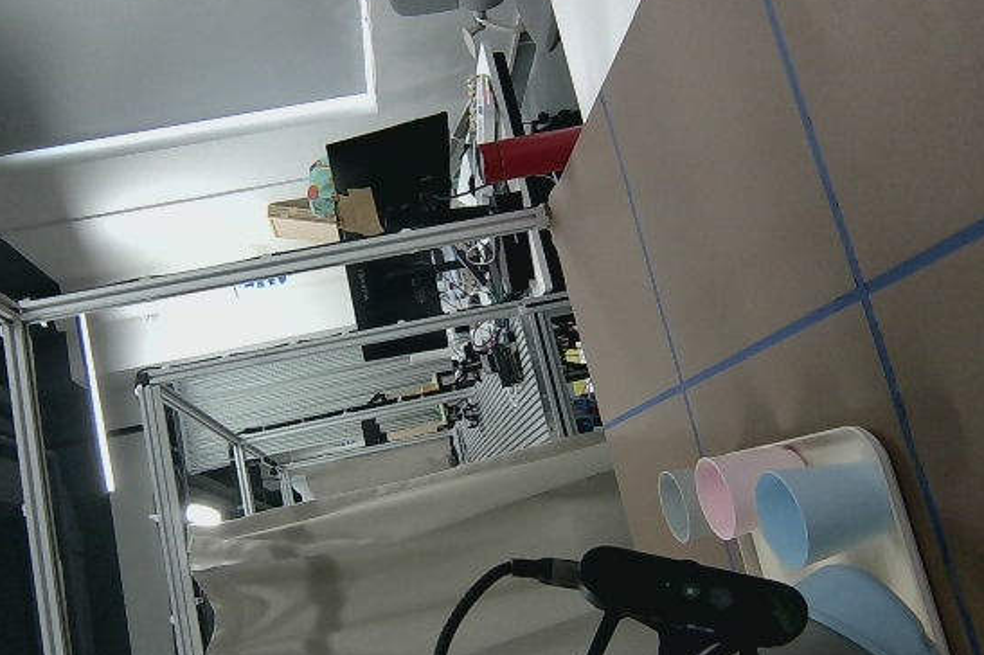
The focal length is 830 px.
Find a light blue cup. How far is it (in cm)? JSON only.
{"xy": [821, 511], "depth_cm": 61.2}
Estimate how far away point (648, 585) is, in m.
0.387
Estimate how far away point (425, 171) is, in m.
2.262
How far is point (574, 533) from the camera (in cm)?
195.1
